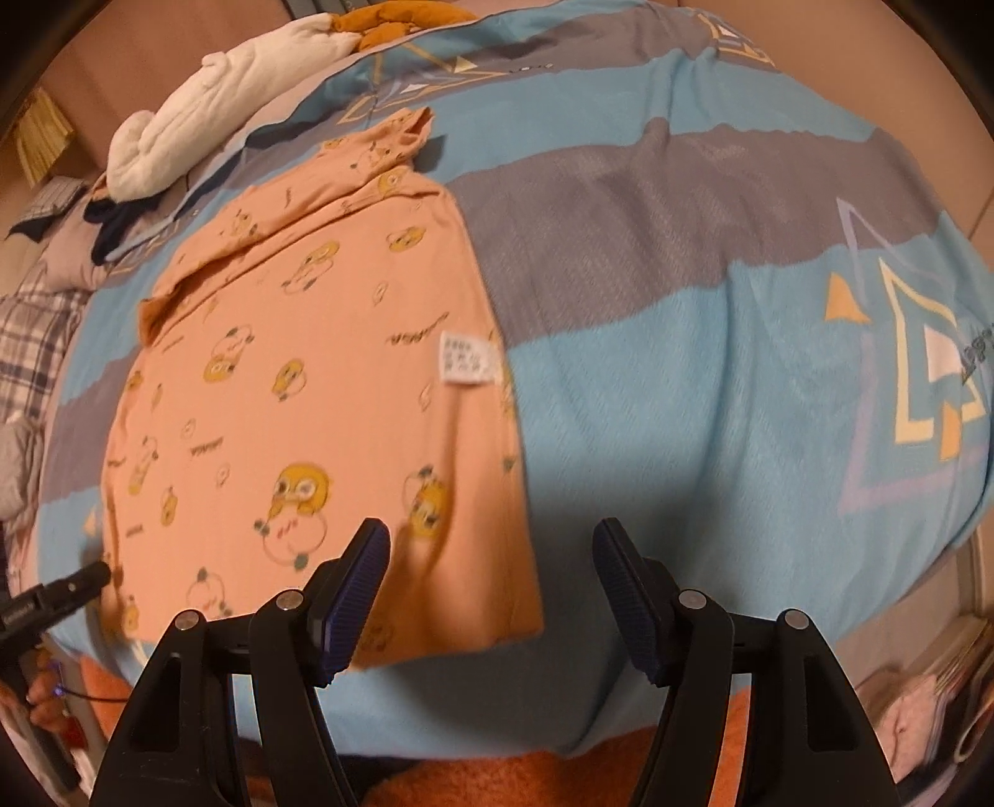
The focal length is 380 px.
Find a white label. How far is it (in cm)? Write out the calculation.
Position in the image: (469, 357)
Opposite edges: (438, 357), (498, 360)
Size in pixels = sqrt((498 - 438)**2 + (360 - 357)**2) = 60 px
Physical size ~ 2.4 cm
Distance from the camera = focal length * physical size / size in pixels = 380 * 2.4 / 60 = 15.2 cm
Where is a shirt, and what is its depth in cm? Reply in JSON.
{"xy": [311, 385], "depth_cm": 17.6}
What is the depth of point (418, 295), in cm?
18.4
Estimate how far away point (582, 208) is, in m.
0.187
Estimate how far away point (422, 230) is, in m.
0.208
